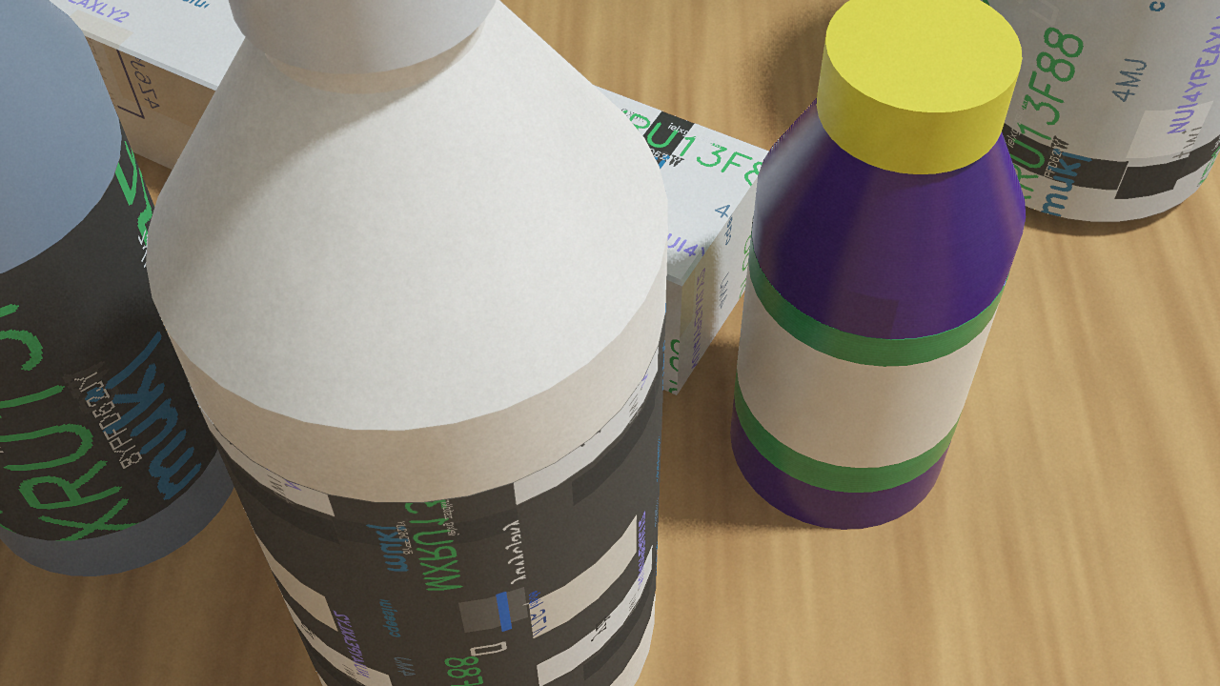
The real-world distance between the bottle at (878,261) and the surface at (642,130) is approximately 9.3 cm.
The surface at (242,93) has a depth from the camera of 15.5 cm.
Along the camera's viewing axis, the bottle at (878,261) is 22.1 cm out.
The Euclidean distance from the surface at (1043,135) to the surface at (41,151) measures 21.5 cm.
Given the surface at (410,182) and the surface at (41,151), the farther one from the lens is the surface at (41,151).
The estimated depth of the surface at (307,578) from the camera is 20.2 cm.
